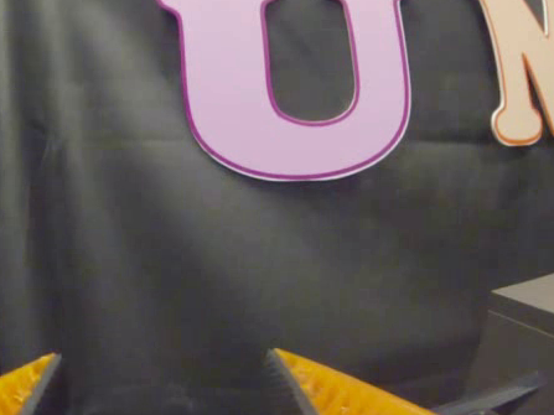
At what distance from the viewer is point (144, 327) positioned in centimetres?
34.0

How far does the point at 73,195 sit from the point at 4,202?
0.070 metres

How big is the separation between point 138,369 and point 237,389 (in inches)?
3.84

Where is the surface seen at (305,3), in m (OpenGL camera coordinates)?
(0.040, 0.227, -0.355)

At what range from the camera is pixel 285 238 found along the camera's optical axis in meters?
0.361

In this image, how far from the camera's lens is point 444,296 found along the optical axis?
38.8 centimetres

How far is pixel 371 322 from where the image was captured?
377 mm

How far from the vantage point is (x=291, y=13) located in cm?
35.4

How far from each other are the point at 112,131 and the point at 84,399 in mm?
306

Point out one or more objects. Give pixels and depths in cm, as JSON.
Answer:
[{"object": "black cloth wall", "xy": [136, 254], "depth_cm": 34.0}]

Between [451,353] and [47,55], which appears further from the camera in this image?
[451,353]

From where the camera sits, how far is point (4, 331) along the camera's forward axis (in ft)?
1.016

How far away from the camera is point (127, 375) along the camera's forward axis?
0.338m

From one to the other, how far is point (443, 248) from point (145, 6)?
39.9 centimetres

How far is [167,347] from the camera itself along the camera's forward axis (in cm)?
34.4

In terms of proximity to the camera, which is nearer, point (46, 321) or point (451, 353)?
point (46, 321)

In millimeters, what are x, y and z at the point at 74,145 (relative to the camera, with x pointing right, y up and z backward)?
(-179, 65, -329)
